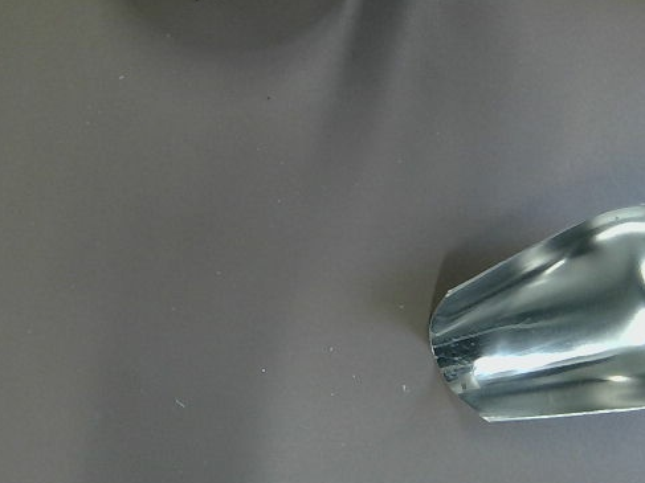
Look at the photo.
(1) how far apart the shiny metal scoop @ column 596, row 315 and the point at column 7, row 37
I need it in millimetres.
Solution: roughly 337 mm
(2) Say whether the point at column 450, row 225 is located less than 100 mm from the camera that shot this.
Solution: no
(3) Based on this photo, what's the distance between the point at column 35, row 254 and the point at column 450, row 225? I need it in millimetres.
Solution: roughly 219 mm
